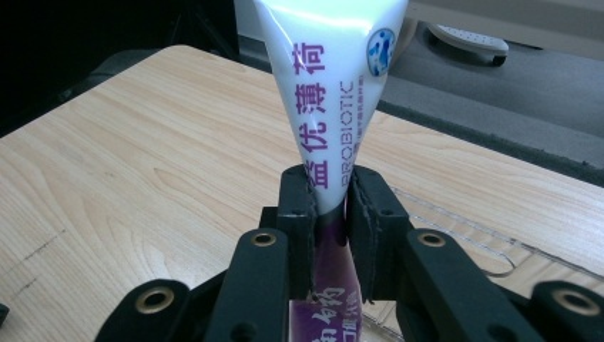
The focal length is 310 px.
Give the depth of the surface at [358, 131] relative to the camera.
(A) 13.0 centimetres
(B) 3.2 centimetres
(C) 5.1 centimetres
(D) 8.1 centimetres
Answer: (D)
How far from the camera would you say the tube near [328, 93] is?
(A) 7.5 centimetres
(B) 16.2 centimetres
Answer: (A)
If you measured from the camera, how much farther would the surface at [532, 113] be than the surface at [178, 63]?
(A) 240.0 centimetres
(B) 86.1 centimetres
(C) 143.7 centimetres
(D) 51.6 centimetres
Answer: (B)
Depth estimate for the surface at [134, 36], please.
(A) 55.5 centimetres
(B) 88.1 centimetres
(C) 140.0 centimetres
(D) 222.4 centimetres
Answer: (C)
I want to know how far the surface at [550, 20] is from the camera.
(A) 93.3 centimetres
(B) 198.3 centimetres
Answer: (A)
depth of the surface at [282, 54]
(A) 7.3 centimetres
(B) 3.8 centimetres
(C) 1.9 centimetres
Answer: (A)
